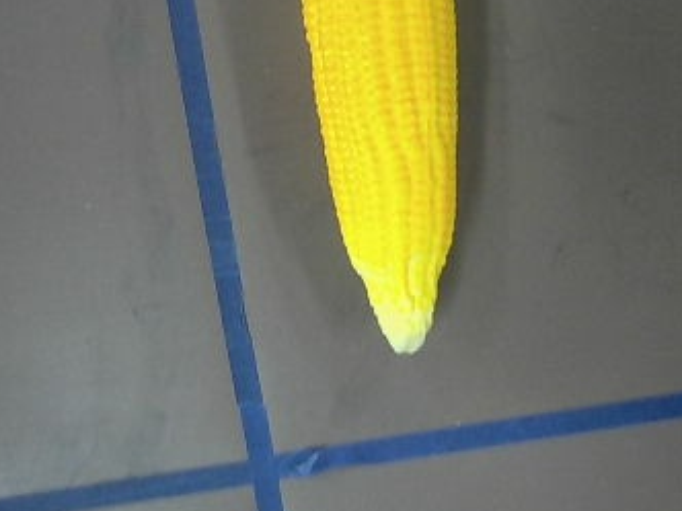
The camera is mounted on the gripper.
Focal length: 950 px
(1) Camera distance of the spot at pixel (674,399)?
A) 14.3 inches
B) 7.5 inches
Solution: A) 14.3 inches
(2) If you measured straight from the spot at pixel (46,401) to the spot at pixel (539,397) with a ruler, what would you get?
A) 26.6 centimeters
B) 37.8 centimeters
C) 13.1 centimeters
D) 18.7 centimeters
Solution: D) 18.7 centimeters
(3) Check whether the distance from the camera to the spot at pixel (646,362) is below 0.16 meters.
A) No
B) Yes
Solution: A) No
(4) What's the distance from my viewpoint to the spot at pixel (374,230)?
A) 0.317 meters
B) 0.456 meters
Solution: A) 0.317 meters
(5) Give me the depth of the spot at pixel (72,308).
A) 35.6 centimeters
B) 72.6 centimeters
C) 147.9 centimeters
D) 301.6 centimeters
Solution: A) 35.6 centimeters
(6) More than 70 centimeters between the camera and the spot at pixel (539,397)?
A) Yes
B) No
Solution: B) No
